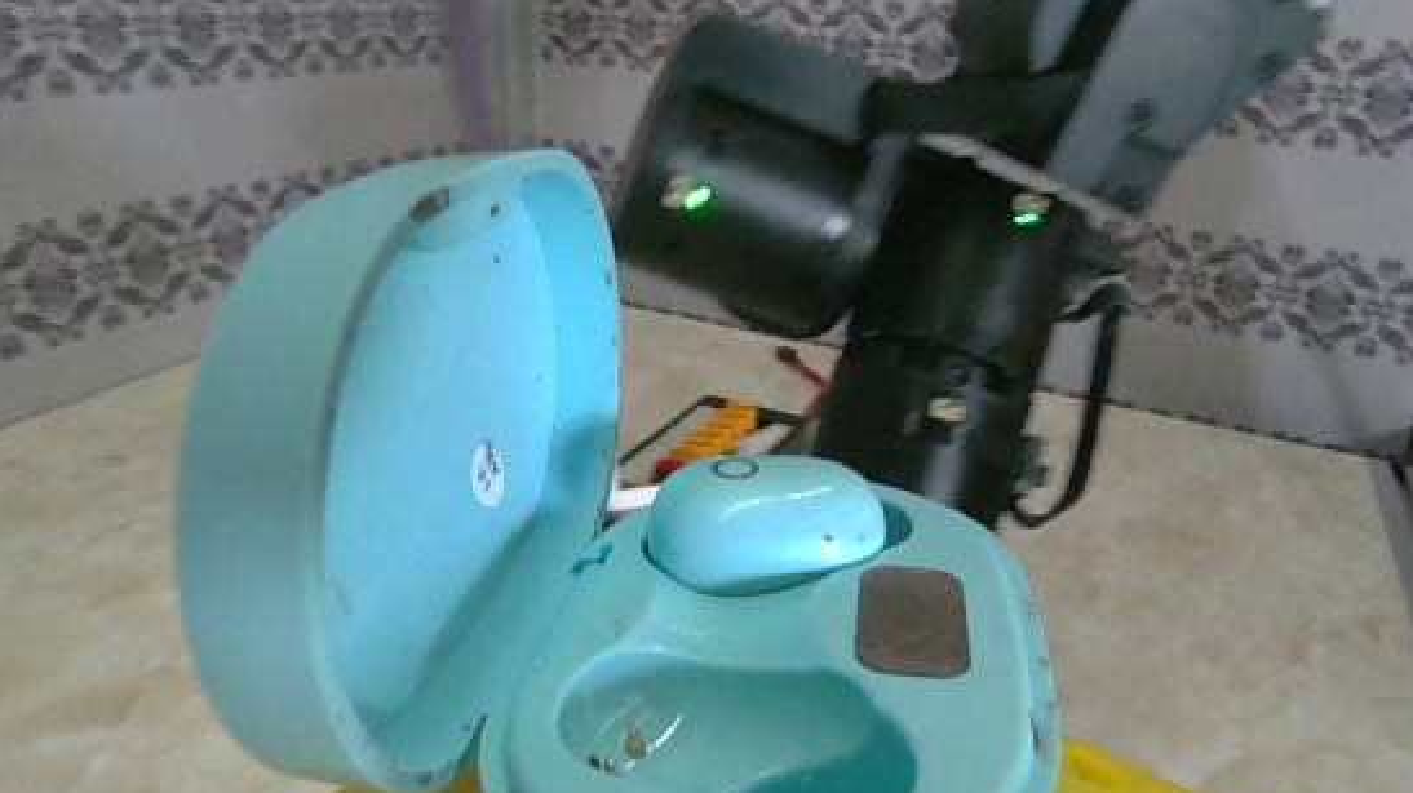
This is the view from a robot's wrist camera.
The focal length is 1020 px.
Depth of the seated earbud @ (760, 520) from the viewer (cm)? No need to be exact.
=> 9 cm.
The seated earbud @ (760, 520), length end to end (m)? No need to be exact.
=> 0.02 m.
